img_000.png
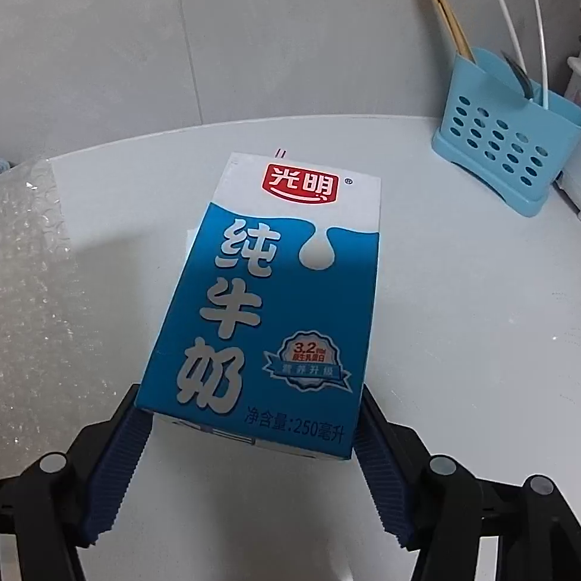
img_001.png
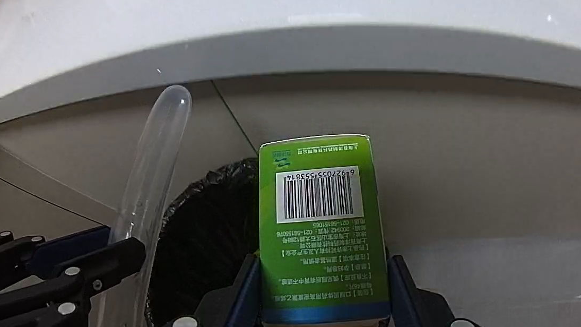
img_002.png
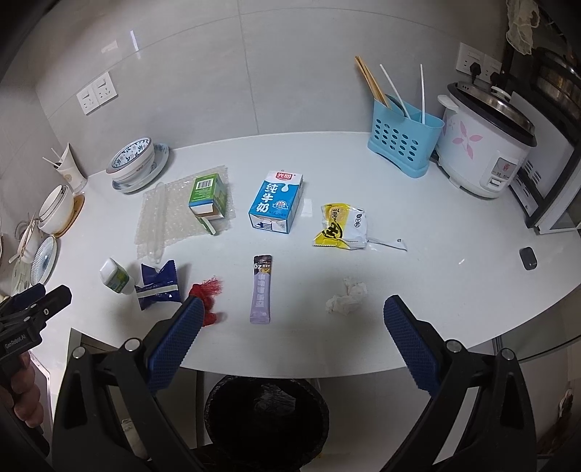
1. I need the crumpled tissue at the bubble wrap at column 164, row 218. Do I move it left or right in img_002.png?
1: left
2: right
1
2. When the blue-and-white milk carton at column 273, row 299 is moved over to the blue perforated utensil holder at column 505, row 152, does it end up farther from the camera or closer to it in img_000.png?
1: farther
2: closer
1
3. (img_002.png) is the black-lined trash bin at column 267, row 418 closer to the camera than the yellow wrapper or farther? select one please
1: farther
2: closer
1
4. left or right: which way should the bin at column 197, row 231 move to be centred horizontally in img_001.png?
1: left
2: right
2
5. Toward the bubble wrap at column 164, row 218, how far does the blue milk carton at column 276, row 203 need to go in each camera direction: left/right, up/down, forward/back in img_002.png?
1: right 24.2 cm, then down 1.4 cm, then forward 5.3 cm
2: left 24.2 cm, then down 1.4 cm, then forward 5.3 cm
2
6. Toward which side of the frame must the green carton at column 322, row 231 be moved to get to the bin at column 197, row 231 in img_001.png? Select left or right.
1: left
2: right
1
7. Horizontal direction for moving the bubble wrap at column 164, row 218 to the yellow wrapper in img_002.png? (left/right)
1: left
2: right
2
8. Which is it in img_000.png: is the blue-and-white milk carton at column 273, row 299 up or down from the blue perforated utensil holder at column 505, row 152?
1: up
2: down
2
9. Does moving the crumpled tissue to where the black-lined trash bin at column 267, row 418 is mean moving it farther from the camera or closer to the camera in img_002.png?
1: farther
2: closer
1
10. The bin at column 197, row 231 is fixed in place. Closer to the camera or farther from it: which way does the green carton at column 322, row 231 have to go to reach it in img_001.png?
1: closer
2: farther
2
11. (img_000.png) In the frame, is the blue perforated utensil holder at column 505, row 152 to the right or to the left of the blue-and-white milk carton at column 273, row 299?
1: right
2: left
1
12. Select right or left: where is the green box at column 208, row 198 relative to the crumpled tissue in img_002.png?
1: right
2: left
2
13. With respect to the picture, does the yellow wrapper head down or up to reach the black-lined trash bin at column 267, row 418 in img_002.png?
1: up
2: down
2
